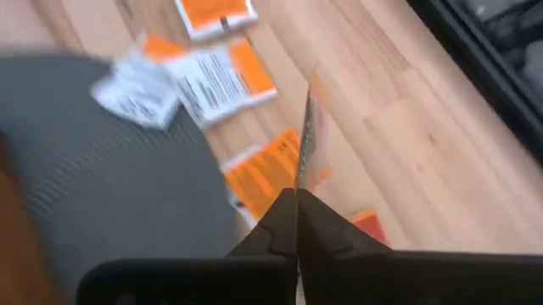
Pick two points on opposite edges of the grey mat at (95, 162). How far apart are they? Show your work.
Real size: about 14.5 cm
Opposite edges: (24, 188), (196, 126)
Size in pixels = sqrt((196 - 24)^2 + (188 - 126)^2) = 183 px
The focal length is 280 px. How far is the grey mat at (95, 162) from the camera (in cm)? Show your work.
Depth = focal length * real size / size in pixels = 280 * 14.5 / 183 = 22.2 cm
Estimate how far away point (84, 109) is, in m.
0.232
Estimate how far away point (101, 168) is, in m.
0.221
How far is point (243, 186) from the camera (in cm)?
21.9
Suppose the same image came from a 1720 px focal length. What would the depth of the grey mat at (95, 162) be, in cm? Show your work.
Depth = focal length * real size / size in pixels = 1720 * 14.5 / 183 = 136.3 cm
